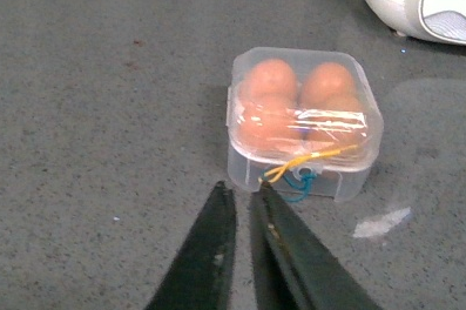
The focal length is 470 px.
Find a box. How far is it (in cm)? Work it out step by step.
Location: (303, 109)
Endpoints: (226, 119), (382, 129)
Size in the image = sqrt((382 - 226)^2 + (129 - 119)^2) = 156 px
Actual size: about 9.8 cm
Depth = focal length * actual size / size in the image = 470 * 9.8 / 156 = 29.5 cm
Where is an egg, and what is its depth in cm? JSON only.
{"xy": [329, 80], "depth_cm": 32.3}
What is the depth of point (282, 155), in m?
0.295
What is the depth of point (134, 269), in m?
0.261
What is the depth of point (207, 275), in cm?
7.1
